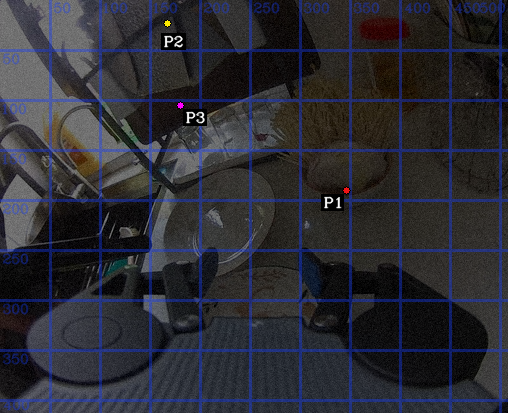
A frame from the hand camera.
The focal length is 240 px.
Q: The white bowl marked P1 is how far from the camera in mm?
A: 239
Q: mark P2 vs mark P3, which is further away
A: mark P3
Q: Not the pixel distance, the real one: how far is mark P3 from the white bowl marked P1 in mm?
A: 336
